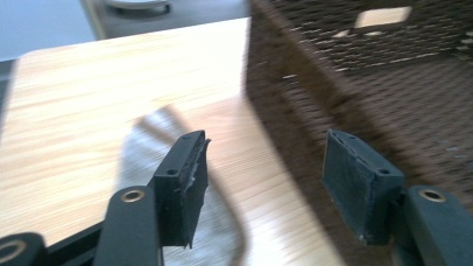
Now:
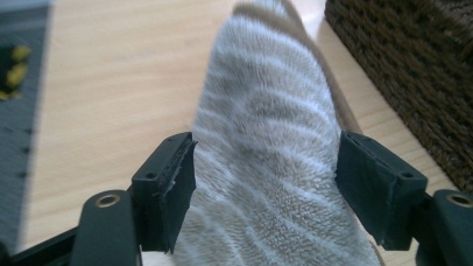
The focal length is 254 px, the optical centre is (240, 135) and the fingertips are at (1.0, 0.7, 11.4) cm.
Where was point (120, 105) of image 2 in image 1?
[61, 182]
